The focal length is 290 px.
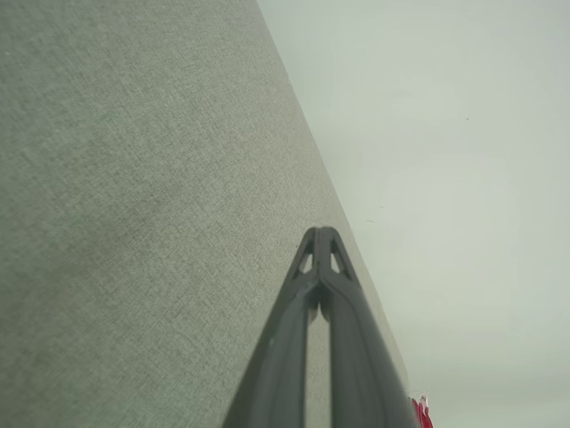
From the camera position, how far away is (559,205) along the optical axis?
49.7 cm

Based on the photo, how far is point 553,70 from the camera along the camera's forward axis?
39.1 centimetres

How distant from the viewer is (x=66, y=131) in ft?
0.383

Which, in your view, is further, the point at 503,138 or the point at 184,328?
the point at 503,138

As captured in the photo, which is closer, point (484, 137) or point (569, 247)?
point (484, 137)

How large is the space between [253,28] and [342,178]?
0.399 metres

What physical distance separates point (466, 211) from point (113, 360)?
640 millimetres

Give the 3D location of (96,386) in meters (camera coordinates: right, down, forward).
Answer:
(-0.072, 0.066, 0.116)

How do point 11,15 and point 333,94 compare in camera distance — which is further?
point 333,94

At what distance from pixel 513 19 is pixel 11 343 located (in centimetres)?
60.8

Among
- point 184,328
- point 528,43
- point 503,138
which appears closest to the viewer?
point 184,328

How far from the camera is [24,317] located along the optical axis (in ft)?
0.335

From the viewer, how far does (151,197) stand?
0.142 m

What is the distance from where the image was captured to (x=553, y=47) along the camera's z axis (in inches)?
14.80

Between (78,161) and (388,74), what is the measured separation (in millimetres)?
493

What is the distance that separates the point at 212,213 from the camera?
0.171 meters

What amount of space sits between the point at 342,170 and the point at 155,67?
497 mm

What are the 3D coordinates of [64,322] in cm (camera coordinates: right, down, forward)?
(-8.0, 3.9, 11.1)

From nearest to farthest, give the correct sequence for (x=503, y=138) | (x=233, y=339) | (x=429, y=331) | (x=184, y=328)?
(x=184, y=328) < (x=233, y=339) < (x=503, y=138) < (x=429, y=331)

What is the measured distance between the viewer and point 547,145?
451 mm

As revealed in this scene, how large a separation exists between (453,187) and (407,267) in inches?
8.47

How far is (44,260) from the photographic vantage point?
0.353 feet

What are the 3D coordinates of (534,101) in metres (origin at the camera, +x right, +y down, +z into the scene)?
(0.411, -0.187, 0.424)
